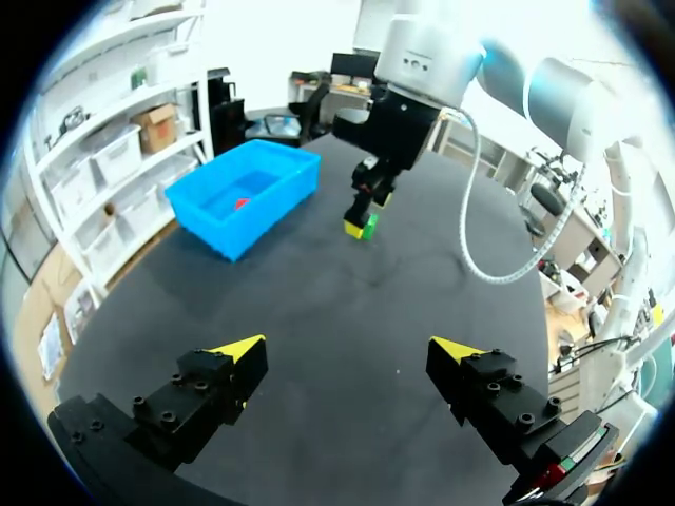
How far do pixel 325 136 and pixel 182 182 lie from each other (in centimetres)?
49.3

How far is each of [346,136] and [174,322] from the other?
29.4cm

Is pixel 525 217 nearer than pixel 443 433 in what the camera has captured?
No

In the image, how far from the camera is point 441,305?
0.28 m

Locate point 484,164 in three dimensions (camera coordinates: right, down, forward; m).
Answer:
(1.681, -1.138, 2.173)

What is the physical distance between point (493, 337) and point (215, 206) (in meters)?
0.50

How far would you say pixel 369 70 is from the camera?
81.94 inches

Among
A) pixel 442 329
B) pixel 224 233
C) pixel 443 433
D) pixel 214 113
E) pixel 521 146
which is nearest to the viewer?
pixel 443 433

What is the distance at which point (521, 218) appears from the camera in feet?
1.76

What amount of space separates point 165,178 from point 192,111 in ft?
2.08

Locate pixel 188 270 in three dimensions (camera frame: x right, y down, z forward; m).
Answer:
(-0.219, 0.017, 0.250)

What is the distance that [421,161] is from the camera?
2.034 ft

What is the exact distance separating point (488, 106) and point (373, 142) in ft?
9.27

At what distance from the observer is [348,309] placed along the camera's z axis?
0.26 meters

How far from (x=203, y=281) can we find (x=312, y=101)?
1.27 m

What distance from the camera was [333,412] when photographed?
0.579ft

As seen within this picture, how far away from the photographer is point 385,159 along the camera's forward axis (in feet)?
0.71

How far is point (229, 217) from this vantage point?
0.23 meters

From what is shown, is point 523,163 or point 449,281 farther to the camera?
point 523,163

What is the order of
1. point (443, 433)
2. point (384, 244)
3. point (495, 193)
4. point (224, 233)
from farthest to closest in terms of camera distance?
point (495, 193), point (384, 244), point (224, 233), point (443, 433)

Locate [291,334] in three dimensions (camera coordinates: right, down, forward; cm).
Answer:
(-6.0, 8.3, 22.5)

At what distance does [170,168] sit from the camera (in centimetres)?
109.3
